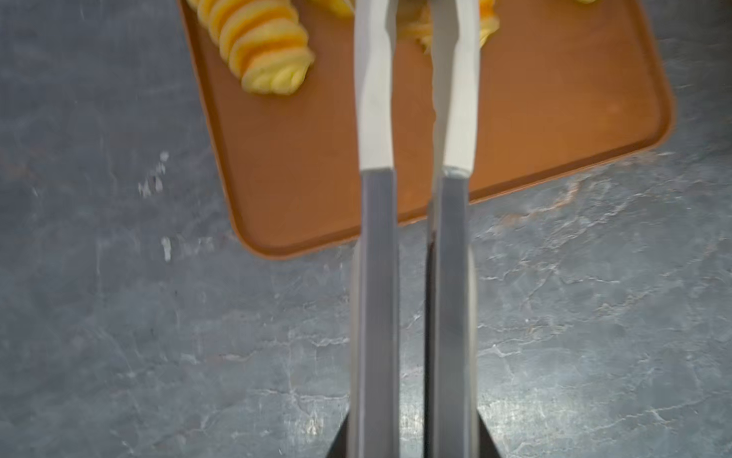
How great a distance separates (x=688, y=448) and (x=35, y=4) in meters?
0.64

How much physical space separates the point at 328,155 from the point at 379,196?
0.730ft

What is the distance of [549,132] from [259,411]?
320mm

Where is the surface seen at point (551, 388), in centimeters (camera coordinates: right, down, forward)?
(15.4, 12.3, 26.2)

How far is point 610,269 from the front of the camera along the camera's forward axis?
26.8 cm

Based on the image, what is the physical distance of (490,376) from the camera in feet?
0.87

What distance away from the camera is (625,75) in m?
0.28

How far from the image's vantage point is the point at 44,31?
30.7 centimetres

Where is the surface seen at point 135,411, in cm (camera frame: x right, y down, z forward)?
(-17.2, 12.9, 27.6)

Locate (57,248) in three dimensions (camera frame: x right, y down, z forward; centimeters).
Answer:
(-23.5, 1.4, 29.0)

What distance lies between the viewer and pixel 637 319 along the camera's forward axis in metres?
0.26

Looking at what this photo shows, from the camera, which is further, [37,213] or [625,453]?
[37,213]

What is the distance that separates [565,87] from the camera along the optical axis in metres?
0.28

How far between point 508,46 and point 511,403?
28.4 centimetres

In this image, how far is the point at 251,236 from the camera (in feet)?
0.92

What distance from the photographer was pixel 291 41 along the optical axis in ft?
0.85

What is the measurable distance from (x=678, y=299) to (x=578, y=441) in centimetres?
14.5

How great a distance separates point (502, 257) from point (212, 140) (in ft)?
0.81

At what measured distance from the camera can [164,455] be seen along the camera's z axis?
0.27 metres
